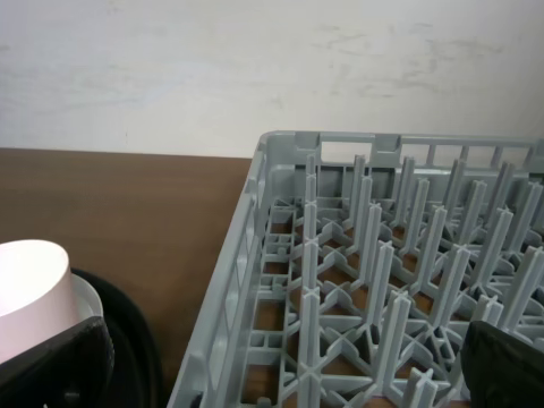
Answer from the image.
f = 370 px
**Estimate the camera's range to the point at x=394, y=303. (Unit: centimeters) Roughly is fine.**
Its depth is about 21 cm.

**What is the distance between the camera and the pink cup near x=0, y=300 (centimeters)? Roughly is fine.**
The depth is 27 cm.

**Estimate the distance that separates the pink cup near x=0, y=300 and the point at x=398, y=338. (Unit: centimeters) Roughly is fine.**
Around 28 cm.

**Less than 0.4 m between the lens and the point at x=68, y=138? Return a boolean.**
false

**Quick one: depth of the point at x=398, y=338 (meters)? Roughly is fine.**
Close to 0.23 m.

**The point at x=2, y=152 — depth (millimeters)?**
About 675 mm from the camera.

